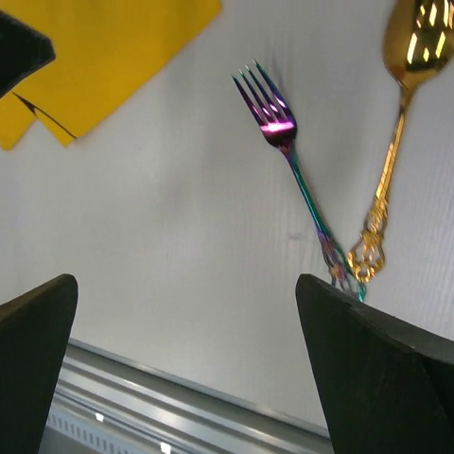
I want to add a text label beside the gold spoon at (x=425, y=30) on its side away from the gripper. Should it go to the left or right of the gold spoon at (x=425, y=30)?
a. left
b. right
b. right

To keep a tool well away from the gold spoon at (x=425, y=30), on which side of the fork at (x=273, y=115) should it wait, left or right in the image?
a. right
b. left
b. left

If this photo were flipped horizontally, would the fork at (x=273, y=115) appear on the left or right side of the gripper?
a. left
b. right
a. left

